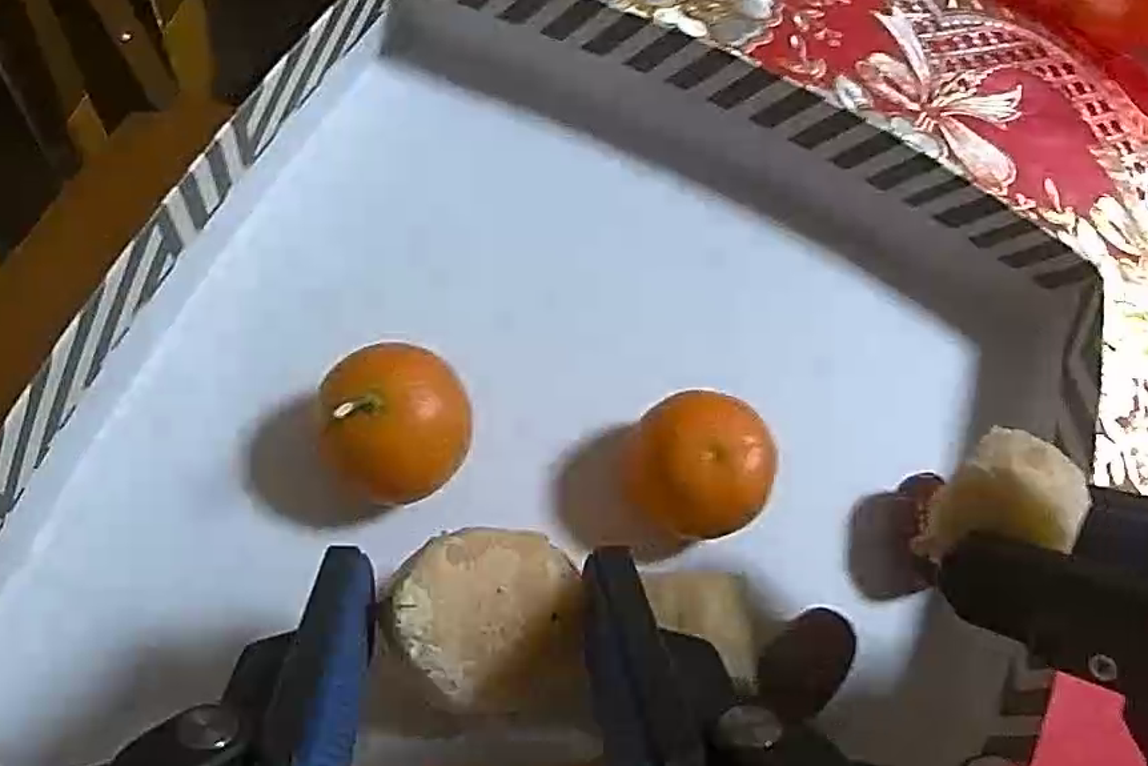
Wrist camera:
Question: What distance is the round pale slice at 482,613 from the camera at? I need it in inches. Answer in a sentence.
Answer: The round pale slice at 482,613 appears at a camera distance of 4.3 in.

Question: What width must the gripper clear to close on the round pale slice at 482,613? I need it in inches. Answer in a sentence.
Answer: In reality, the round pale slice at 482,613 is 1.1 in wide.

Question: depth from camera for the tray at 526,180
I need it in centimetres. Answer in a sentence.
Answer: The estimated depth of the tray at 526,180 from the camera is 21.7 cm.

